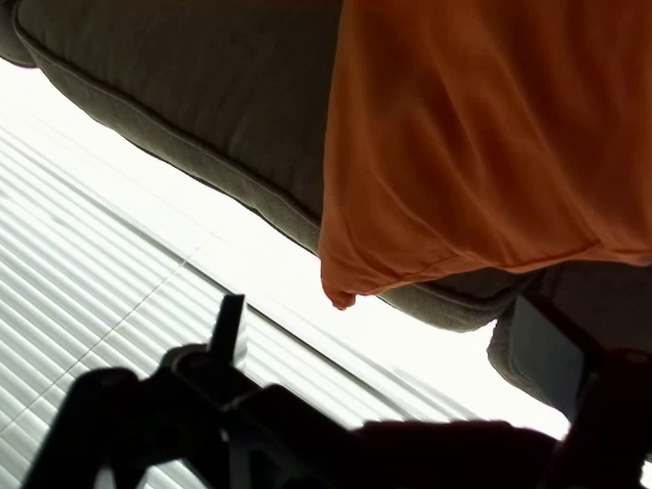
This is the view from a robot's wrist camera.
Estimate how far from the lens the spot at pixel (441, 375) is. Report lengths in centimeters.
70.8 centimeters.
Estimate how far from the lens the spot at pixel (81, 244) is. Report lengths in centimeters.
71.5 centimeters.
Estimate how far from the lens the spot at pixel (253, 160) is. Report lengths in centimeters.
45.9 centimeters.
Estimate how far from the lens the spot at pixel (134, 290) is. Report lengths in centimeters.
69.6 centimeters.
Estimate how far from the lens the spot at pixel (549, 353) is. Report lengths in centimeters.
14.3 centimeters.
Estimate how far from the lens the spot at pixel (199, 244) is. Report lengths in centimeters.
74.0 centimeters.
